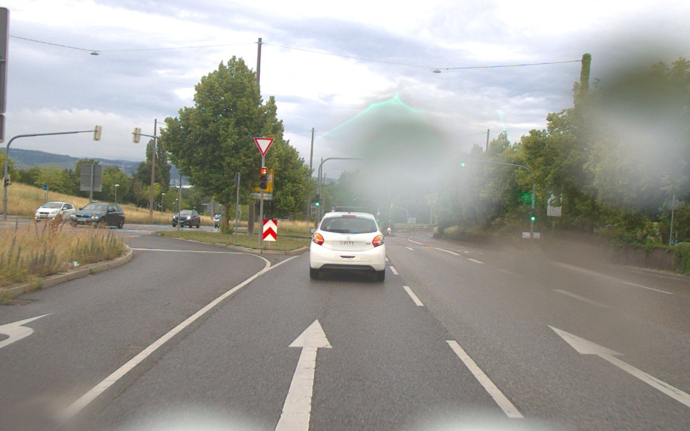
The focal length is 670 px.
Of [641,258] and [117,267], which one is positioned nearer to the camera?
[117,267]

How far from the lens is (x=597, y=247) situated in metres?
32.9

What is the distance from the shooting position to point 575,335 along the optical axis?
8633 millimetres

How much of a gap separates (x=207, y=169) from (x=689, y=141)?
25.3 metres

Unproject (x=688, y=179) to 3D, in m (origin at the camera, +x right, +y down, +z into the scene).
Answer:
(13.73, -1.38, 26.95)

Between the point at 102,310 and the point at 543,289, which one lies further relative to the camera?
the point at 543,289

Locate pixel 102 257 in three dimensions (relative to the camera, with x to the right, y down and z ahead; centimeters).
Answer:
(-573, 94, 1584)

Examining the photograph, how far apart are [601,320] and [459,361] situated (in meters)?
4.23

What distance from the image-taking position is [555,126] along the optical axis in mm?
38796

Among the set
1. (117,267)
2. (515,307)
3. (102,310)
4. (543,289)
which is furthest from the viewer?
(117,267)

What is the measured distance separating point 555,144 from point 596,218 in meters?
4.44

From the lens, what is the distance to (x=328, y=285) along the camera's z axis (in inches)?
545

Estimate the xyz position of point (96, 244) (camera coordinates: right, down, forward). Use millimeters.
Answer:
(-5779, 644, 15601)

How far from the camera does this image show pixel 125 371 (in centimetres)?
619

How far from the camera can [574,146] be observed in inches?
1489

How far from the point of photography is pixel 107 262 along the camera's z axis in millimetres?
15959

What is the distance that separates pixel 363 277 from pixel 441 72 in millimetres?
28281

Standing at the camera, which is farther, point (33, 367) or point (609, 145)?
point (609, 145)

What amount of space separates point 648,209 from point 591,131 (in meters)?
9.24

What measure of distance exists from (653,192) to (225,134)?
2155 cm

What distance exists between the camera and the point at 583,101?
37.6m

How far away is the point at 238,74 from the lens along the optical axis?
37.7 meters

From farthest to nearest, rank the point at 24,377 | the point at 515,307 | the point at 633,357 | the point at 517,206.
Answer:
the point at 517,206, the point at 515,307, the point at 633,357, the point at 24,377
